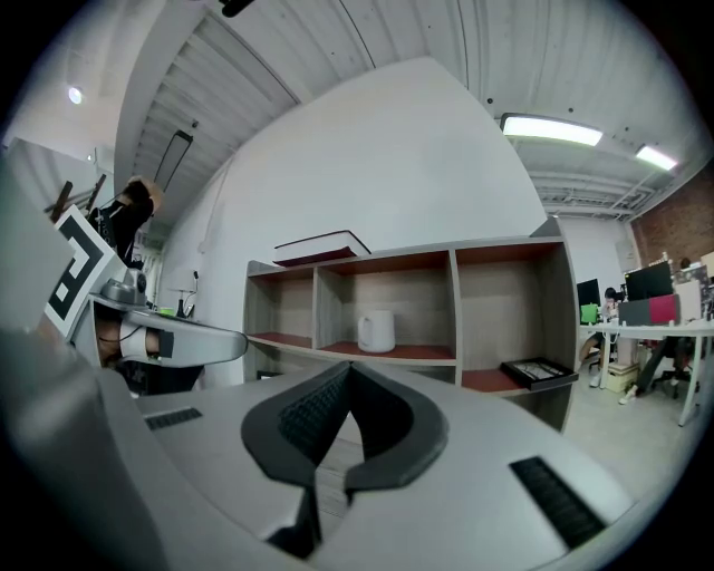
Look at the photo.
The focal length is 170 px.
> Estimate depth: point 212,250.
The camera is separated from point 212,250 by 1009 millimetres.
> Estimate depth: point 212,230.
The camera is separated from point 212,230 by 1092 millimetres.
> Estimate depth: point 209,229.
The camera is separated from point 209,229 by 1136 millimetres.
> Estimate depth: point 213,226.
The camera is separated from point 213,226 by 1095 millimetres.
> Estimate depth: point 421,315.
The camera is separated from point 421,315 by 415 millimetres.
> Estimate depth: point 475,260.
The camera is separated from point 475,260 by 351 millimetres.
